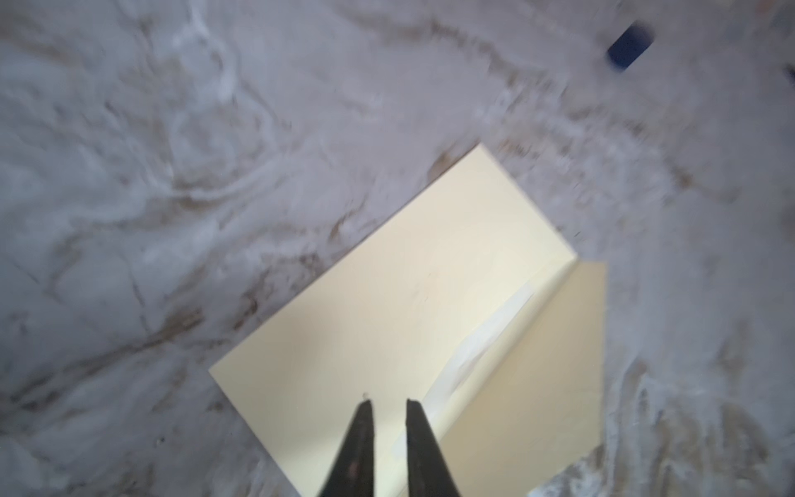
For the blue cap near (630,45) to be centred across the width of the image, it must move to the left.
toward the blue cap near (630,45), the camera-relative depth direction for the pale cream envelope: farther
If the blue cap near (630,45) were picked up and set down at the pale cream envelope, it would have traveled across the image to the left.
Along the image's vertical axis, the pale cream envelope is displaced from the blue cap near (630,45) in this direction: down.
